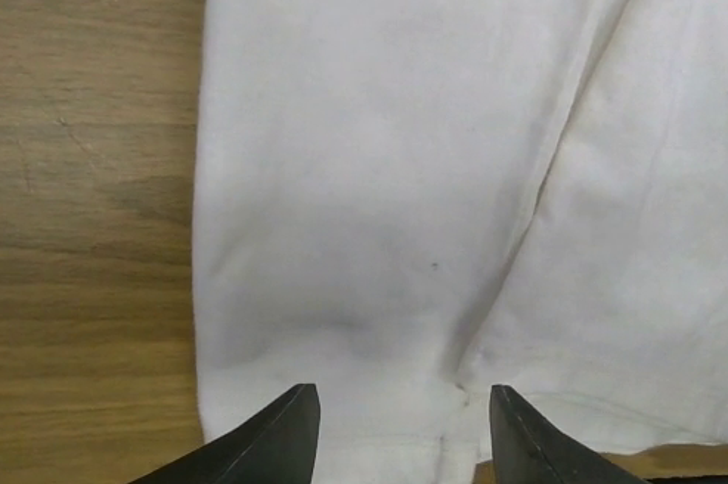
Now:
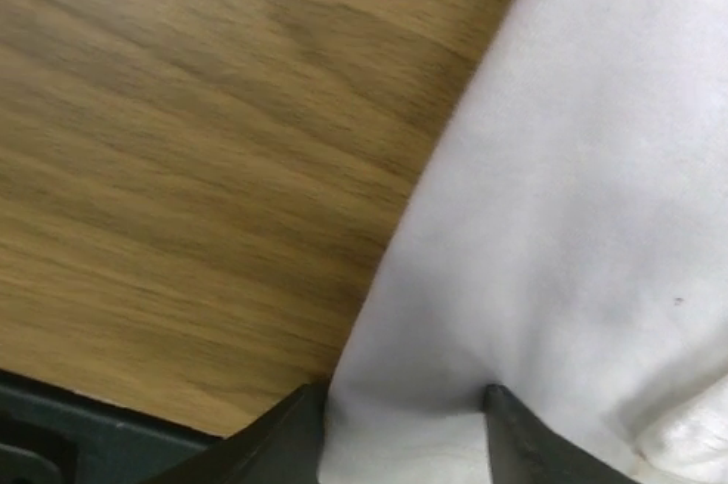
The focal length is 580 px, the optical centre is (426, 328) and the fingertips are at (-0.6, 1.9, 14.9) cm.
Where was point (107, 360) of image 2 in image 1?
[89, 473]
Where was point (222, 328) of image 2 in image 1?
[164, 417]
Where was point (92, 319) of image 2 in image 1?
[65, 445]
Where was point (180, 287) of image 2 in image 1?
[122, 397]
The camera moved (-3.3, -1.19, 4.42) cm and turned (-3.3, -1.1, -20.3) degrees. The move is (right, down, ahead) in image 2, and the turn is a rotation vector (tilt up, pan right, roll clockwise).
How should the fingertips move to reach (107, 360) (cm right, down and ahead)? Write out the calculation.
In image 1: (89, 473)
Lens distortion: small
Corrected for the turn = (89, 473) rotated by (3.3, 1.1, 20.3) degrees = (83, 316)
Shift in y = 316 - 360 = -44 px
Pixels from centre = 316 - 328 = -12 px
Depth = (focal length * move down - pixels from centre * move ahead) / shift = (580 * (-1.19) - (-12) * 4.42) / (-44) = (-690.2 - (-53.04)) / (-44) = -637.16 / (-44) = 14.5 cm
Right of the camera = (x - centre x) * depth / focal length = (107 - 426) * 14.5 / 580 = -8.0 cm
Down from the camera = (y - centre y) * depth / focal length = (360 - 328) * 14.5 / 580 = 0.8 cm
From the fingertips = (right, down, depth) - fingertips = (-8.0, 0.8, 14.5) - (-0.6, 1.9, 14.9) = (-7.4, -1.1, -0.4) cm
Between the fingers? no
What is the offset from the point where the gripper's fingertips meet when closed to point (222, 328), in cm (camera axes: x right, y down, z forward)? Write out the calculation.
In image 1: (164, 417)
Lens distortion: small
Corrected for the turn = (164, 417) rotated by (3.3, 1.1, 20.3) degrees = (169, 290)
Shift in x = 169 - 222 = -53 px
Pixels from centre = 169 - 426 = -257 px
Depth = (focal length * move right - pixels from centre * move ahead) / shift = (580 * (-3.3) - (-257) * 4.42) / (-53) = (-1914 - (-1135.94)) / (-53) = -778.06 / (-53) = 14.7 cm
Right of the camera = (x - centre x) * depth / focal length = (222 - 426) * 14.7 / 580 = -5.2 cm
Down from the camera = (y - centre y) * depth / focal length = (328 - 328) * 14.7 / 580 = 0.0 cm
From the fingertips = (right, down, depth) - fingertips = (-5.2, 0.0, 14.7) - (-0.6, 1.9, 14.9) = (-4.6, -1.9, -0.2) cm
Between the fingers? maybe
